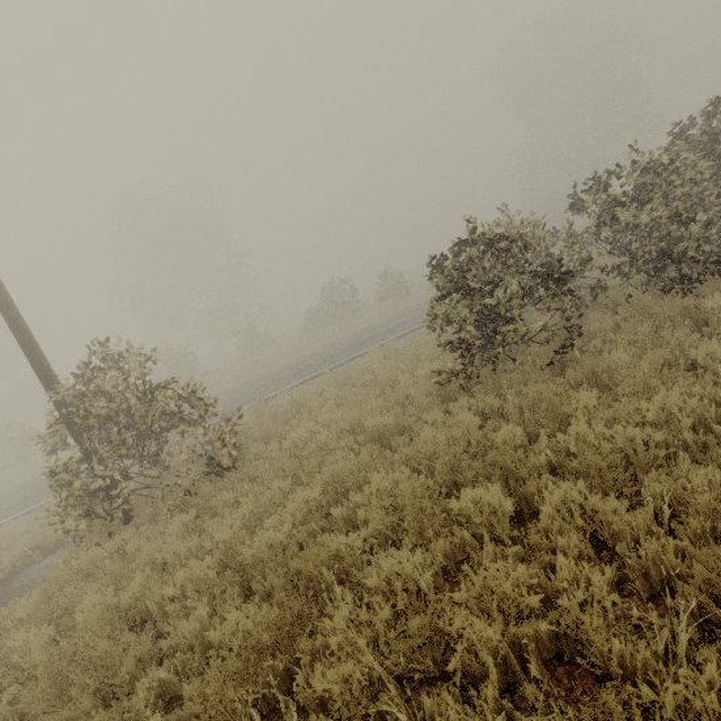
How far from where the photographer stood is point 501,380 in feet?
25.0

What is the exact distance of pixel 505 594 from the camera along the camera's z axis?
3.32 meters

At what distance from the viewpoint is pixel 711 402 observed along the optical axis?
16.6ft

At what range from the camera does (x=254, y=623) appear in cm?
388

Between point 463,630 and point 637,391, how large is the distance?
430 centimetres

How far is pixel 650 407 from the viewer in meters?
4.66

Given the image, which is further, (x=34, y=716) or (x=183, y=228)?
(x=183, y=228)

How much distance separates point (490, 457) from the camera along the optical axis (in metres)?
4.90

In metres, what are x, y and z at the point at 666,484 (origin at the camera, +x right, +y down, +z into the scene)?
(2.73, 1.11, 3.77)

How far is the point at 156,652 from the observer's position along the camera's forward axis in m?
4.88

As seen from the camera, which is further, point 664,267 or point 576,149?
point 576,149

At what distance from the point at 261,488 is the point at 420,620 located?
15.9 ft

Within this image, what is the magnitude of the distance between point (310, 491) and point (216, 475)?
134 inches

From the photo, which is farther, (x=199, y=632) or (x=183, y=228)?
(x=183, y=228)

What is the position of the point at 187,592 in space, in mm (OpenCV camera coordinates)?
(-2102, 2818, 5094)

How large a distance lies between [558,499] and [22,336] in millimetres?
8756

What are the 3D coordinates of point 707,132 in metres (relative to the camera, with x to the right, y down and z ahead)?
(6.91, -4.54, 8.38)

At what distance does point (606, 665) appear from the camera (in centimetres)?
286

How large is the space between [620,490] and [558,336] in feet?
14.1

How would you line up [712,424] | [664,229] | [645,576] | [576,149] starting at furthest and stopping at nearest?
[576,149], [664,229], [712,424], [645,576]

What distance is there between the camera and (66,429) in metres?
7.94

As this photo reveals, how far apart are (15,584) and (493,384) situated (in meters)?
10.5

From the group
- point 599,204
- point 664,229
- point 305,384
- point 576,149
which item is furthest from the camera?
point 576,149
